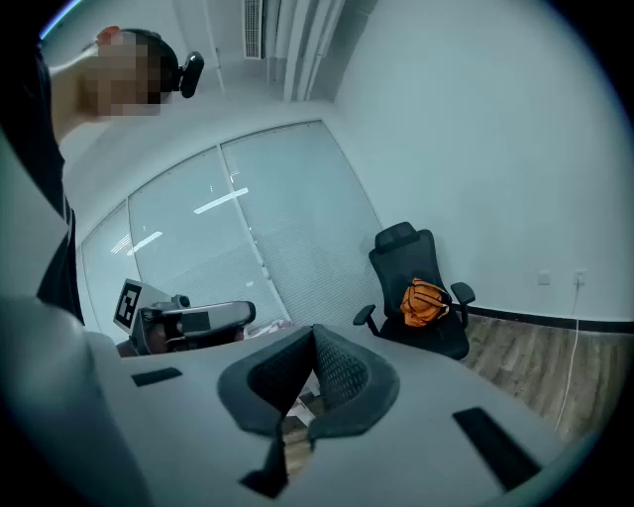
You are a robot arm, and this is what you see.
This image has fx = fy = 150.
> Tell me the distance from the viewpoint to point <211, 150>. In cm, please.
108 cm.
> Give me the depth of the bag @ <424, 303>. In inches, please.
28 in.
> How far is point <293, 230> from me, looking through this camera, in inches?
46 in.
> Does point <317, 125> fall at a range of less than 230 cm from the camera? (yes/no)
Yes.
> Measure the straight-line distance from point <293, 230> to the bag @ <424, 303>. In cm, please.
102 cm.
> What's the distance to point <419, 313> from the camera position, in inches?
29 in.
